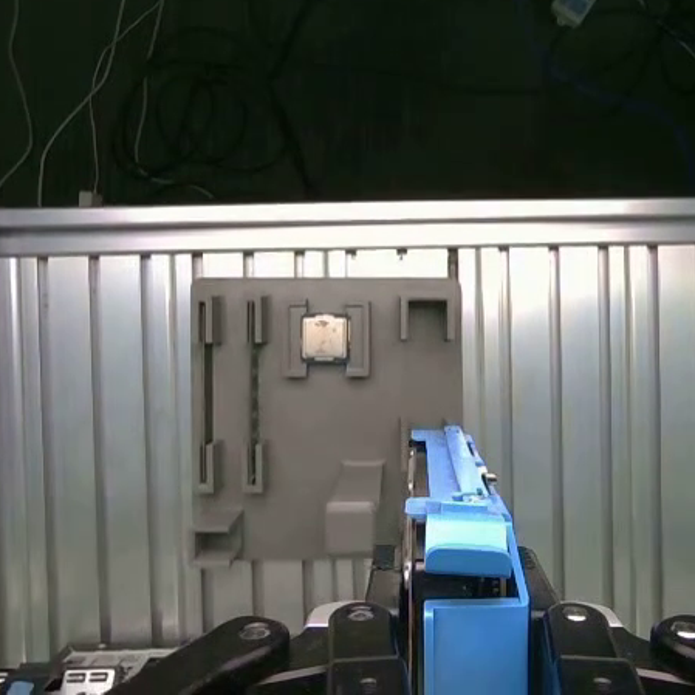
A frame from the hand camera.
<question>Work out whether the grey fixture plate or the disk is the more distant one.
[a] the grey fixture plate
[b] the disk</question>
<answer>a</answer>
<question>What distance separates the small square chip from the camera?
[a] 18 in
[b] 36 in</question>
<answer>a</answer>
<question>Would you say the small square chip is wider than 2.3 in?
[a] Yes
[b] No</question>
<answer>b</answer>
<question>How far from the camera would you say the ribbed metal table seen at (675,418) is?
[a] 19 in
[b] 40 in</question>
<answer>a</answer>
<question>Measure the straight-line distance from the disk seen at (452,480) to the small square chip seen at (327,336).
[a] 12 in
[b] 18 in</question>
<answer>a</answer>
